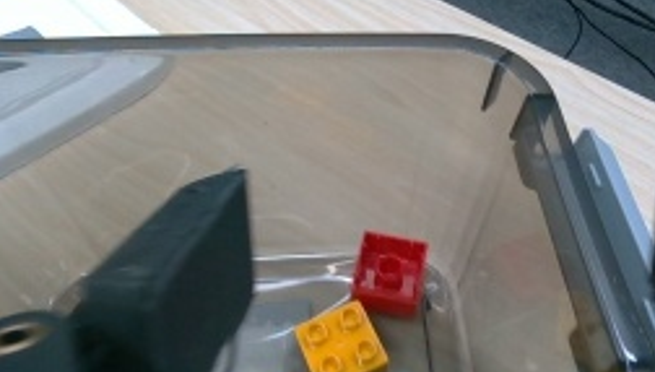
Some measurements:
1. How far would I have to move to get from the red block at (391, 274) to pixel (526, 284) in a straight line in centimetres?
8.6
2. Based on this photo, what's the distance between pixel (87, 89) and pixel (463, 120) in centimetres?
14.3
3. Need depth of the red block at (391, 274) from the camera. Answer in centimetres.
26.9
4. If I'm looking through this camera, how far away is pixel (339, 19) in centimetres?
42.4
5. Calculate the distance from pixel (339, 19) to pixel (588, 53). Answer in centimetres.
115.5
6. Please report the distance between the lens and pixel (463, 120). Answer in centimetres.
22.1
